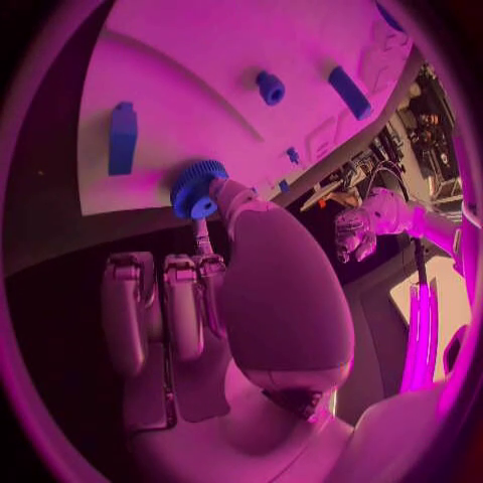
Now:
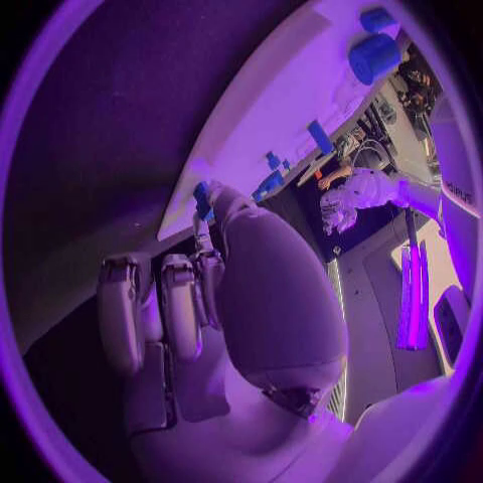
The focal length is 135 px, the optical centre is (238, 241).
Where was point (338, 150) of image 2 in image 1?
[344, 180]
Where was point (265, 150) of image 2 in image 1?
[257, 64]
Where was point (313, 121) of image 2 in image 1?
[339, 66]
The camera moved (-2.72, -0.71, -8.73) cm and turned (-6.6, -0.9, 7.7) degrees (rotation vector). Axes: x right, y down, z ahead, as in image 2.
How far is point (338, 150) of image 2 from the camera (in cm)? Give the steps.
Match in image 1: (344, 180)
Lens distortion: too large to triangulate
Depth by eye: about 112.1 cm
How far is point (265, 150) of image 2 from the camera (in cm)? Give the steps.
Match in image 1: (257, 64)
Lens distortion: too large to triangulate
Depth by eye: about 12.7 cm
